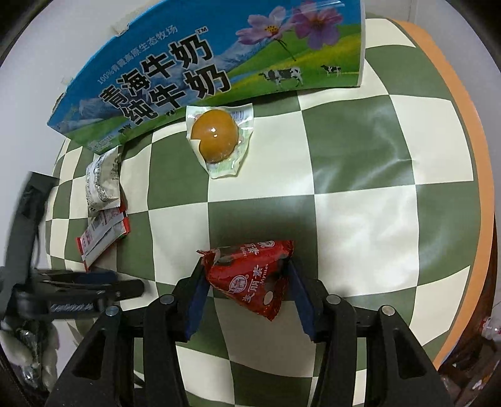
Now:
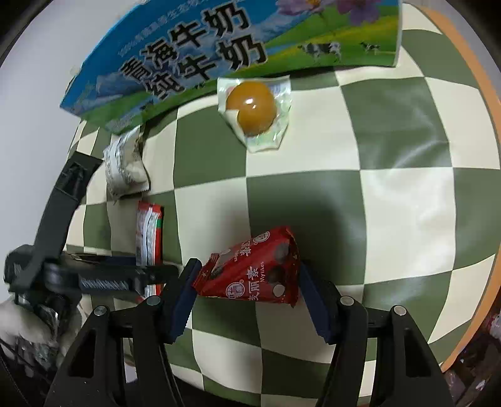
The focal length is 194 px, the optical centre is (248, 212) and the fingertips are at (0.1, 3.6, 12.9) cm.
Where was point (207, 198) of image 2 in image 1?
[175, 220]
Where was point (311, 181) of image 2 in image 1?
[267, 206]
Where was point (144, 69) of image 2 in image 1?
[121, 96]
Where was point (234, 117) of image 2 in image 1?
[196, 146]
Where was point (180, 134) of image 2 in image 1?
[154, 157]
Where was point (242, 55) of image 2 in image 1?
[207, 84]
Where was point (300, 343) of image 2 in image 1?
[275, 357]
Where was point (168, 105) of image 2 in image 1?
[143, 129]
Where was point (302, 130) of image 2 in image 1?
[261, 155]
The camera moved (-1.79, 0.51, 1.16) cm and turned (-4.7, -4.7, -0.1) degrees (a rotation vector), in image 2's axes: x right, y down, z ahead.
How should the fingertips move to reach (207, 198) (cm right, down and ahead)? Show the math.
Same point in image 1: (175, 220)
Lens distortion: too large to triangulate
Estimated depth ≈ 15.6 cm
Right of the camera = (x - centre x) · depth / focal length = (207 - 248) · 15.6 / 194 = -3.3 cm
Down from the camera = (y - centre y) · depth / focal length = (198 - 212) · 15.6 / 194 = -1.1 cm
Offset = (right, down, depth) - fingertips = (-3.3, -1.1, 15.6) - (0.1, 3.6, 12.9) = (-3.4, -4.7, 2.7) cm
Between the fingers? no
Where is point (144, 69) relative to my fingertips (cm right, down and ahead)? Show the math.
Same point in image 1: (121, 96)
Lens distortion: too large to triangulate
Estimated depth ≈ 11.4 cm
Right of the camera ≈ -9.0 cm
Down from the camera ≈ -12.3 cm
Offset = (right, down, depth) - fingertips = (-9.0, -12.3, 11.4) - (0.1, 3.6, 12.9) = (-9.1, -15.9, -1.5) cm
Between the fingers? no
